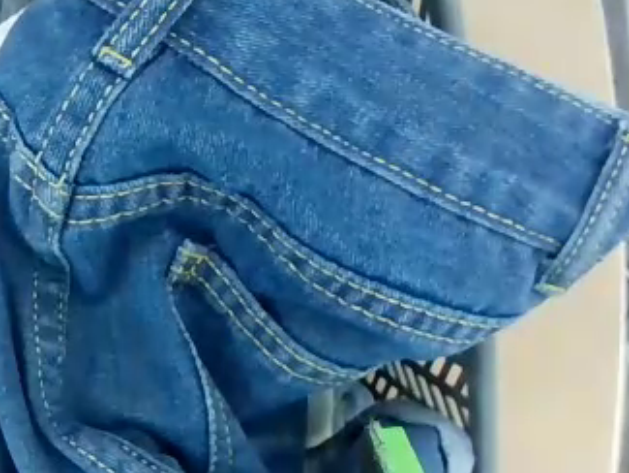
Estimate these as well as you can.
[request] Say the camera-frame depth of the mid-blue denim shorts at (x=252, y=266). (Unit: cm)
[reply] 18.8cm.
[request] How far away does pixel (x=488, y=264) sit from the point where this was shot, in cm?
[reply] 17.8cm.
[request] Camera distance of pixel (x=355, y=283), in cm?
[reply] 18.2cm.
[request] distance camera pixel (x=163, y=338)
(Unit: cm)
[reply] 18.7cm.
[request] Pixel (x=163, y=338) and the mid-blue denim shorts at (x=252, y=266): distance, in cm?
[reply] 3.1cm.
